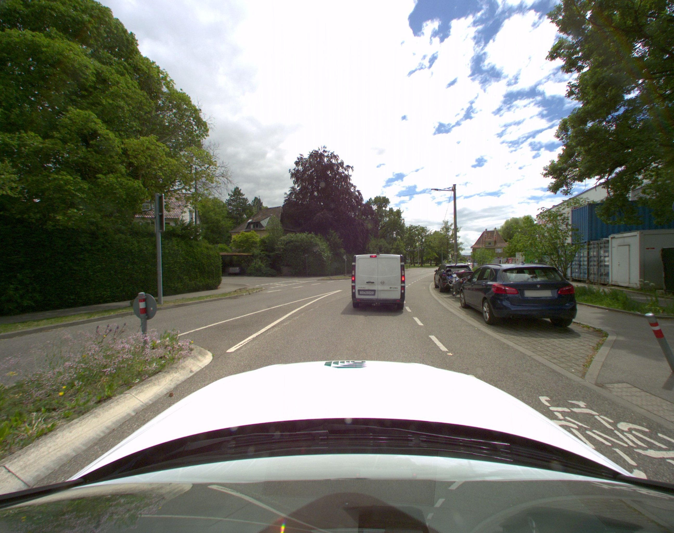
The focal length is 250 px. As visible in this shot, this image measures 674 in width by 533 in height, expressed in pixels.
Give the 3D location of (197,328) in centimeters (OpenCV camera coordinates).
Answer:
(-358, 155, 627)

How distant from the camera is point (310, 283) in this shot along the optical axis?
73.8ft

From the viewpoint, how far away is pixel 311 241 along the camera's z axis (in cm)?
3268

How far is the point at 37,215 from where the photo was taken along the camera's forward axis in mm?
9629

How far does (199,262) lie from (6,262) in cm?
769

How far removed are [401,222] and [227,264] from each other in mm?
46183

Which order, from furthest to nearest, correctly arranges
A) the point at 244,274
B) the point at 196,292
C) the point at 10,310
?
1. the point at 244,274
2. the point at 196,292
3. the point at 10,310

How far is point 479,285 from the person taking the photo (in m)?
7.17

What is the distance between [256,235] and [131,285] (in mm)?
22967

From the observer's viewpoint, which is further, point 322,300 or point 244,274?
point 244,274

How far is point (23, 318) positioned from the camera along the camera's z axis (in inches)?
333

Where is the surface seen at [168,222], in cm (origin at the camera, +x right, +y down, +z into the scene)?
(-2195, -533, 3204)

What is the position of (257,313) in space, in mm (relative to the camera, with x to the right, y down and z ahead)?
(-2677, 1534, 8050)

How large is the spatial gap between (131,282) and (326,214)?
28.0 meters

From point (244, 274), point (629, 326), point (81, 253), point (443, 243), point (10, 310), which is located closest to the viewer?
point (629, 326)

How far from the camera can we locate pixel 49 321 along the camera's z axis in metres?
7.52

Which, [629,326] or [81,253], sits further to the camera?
[81,253]

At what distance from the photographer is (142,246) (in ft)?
42.5

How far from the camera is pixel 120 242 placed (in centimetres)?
1206

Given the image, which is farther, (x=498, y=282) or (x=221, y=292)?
(x=221, y=292)

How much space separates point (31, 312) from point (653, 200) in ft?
70.5

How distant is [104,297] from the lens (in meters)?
11.4

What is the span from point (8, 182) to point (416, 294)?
14.7 meters
